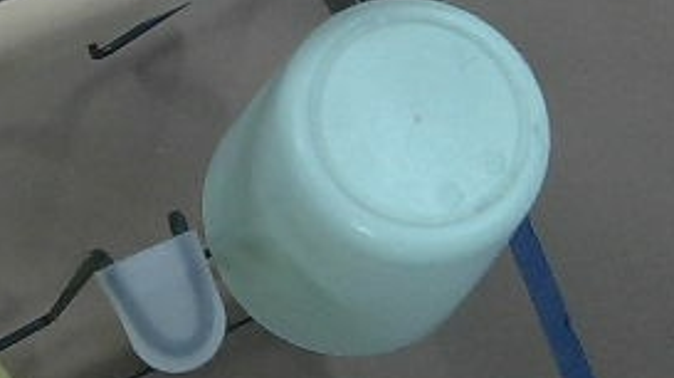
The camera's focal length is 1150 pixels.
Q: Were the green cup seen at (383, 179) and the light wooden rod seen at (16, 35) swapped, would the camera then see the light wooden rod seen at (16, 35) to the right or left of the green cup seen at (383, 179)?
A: Right
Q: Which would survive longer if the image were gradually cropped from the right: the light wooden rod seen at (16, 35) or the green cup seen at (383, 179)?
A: The light wooden rod
